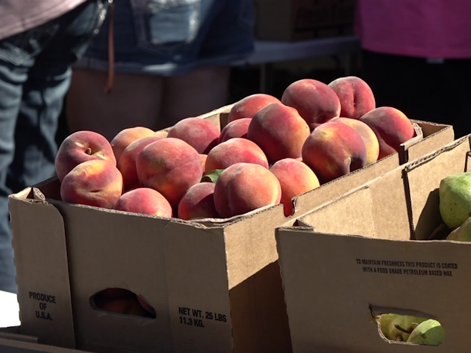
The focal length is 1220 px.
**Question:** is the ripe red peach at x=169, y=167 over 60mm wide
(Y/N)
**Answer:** Y

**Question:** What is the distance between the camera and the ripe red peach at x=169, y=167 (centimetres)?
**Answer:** about 139cm

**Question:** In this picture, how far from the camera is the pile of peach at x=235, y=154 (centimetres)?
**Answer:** about 142cm

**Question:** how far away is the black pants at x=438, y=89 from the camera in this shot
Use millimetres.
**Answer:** about 2916mm

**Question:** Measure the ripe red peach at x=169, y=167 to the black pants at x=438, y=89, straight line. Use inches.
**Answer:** about 65in

